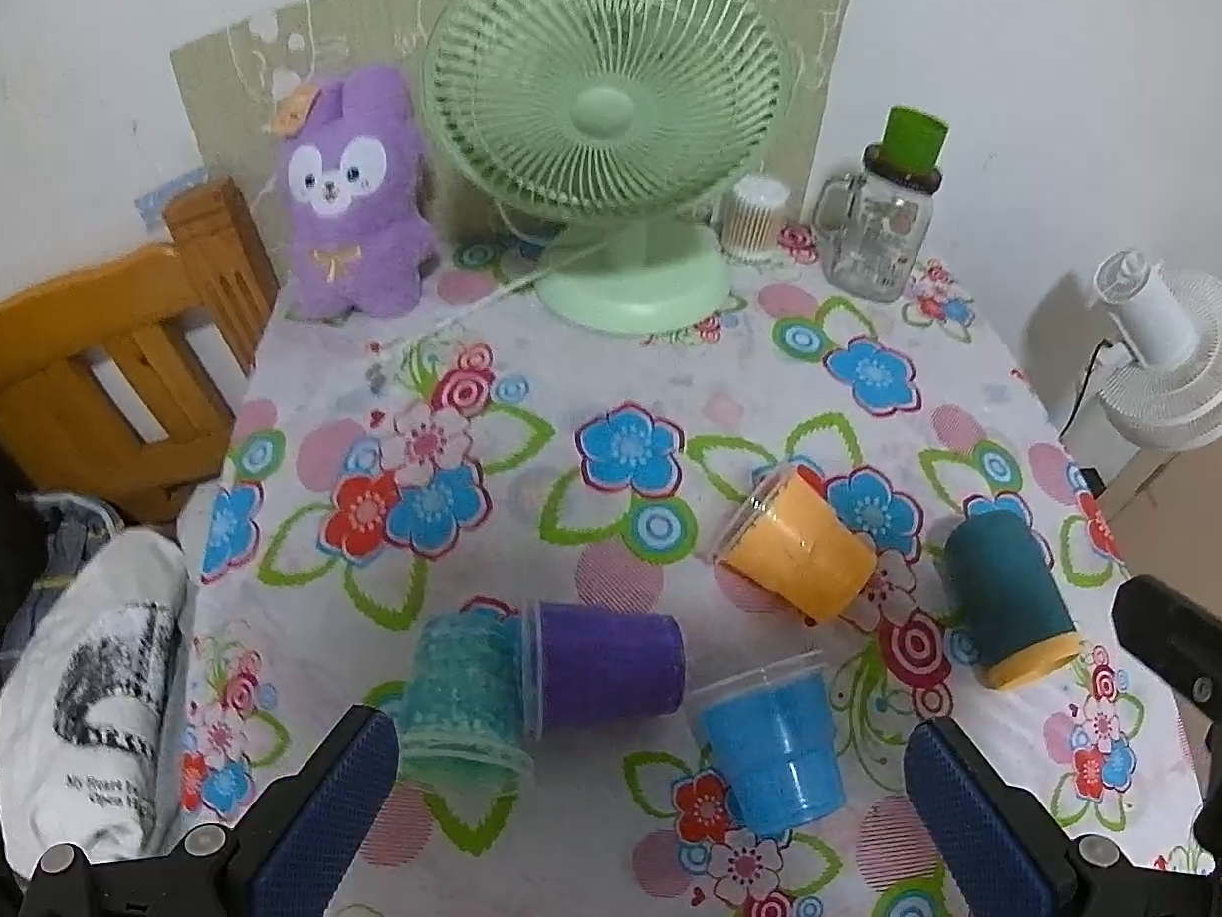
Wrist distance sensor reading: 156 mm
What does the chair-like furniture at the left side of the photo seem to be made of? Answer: It seems to be made of wood.
Let's figure out how wide the orange cup at [795, 545] is. Use mm. Leave out the unit. Answer: 82
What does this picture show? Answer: A gripper is over a table with a floral cloth, on which there are several colourful cups lying on their sides, a fan, a plush toy and a glass mug-style jar.
Quick one: depth of the teal green cup at [456, 704] (mm)? Leave out the unit. Answer: 267
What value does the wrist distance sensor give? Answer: 156 mm
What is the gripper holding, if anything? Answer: The gripper is not holding anything.
